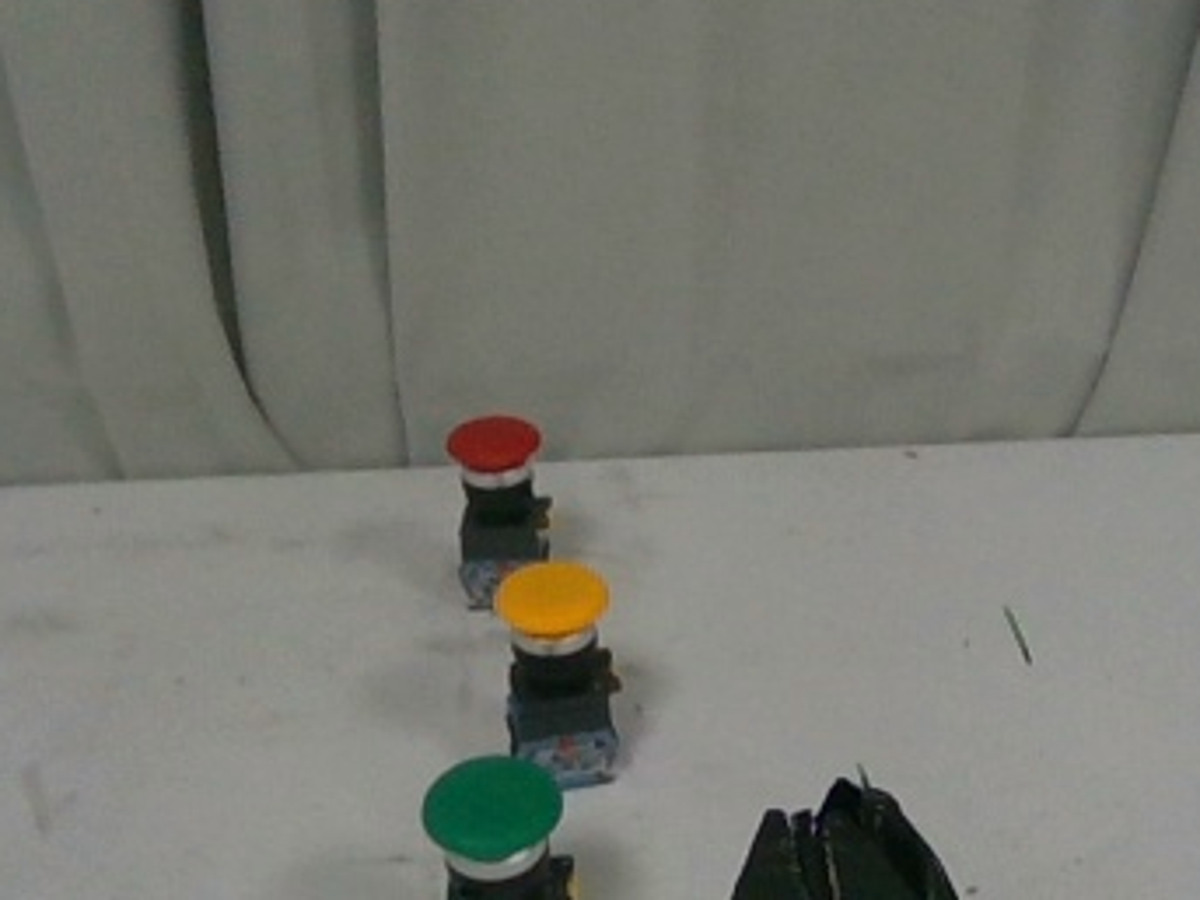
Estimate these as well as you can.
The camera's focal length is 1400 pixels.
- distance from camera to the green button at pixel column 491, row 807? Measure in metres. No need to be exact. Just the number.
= 0.37
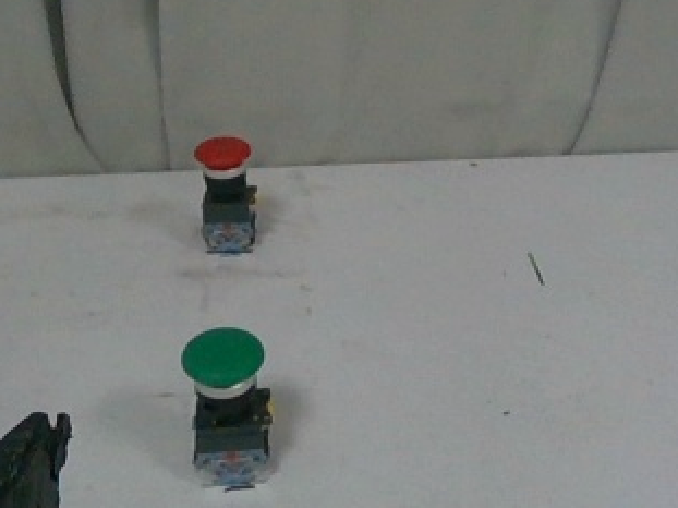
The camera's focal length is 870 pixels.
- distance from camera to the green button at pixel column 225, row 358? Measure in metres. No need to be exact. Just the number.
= 0.39
